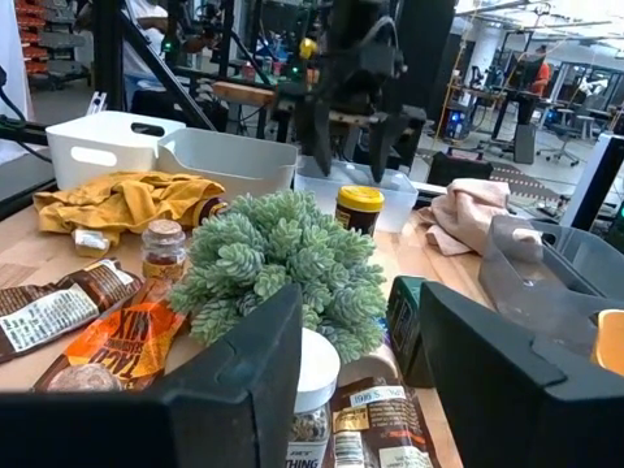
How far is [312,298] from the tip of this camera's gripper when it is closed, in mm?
144

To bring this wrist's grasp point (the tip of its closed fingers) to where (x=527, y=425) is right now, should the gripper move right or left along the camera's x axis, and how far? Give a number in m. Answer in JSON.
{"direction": "right", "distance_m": 0.020}

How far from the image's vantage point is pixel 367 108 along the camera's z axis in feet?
1.623

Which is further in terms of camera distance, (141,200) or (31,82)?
(31,82)

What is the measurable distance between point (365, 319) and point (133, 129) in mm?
605

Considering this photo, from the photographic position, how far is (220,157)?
70.1 centimetres

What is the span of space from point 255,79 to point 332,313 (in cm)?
210.0

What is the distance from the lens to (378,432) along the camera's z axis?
27.5 centimetres

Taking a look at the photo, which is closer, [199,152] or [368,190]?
[368,190]

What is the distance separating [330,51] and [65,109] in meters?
3.699

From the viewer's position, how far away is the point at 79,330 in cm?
34.0

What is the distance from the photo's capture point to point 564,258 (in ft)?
1.908

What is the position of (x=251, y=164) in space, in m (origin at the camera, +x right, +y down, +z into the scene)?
(-0.100, -0.115, 0.704)

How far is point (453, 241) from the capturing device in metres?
0.627

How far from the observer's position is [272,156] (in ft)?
2.294

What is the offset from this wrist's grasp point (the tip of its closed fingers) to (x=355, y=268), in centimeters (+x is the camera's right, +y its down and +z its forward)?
(1.8, 0.4, 17.6)

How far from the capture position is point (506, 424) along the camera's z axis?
0.220 ft

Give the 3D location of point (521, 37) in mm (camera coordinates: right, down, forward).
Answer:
(2165, -2030, 4346)

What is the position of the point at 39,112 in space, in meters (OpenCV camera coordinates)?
(-2.114, -0.944, 3.291)

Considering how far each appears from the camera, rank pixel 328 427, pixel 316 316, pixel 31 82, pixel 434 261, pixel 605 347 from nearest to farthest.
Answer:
pixel 328 427 < pixel 316 316 < pixel 605 347 < pixel 434 261 < pixel 31 82

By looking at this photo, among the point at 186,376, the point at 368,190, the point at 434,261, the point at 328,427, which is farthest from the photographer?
the point at 434,261

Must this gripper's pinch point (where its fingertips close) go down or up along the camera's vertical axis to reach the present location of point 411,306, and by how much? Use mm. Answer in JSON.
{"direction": "down", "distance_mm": 42}

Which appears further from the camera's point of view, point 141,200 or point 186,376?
point 141,200

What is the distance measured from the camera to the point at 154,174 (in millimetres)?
531

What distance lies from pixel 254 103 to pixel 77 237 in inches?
66.64

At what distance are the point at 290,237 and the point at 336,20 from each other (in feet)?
1.055

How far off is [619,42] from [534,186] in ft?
5.073
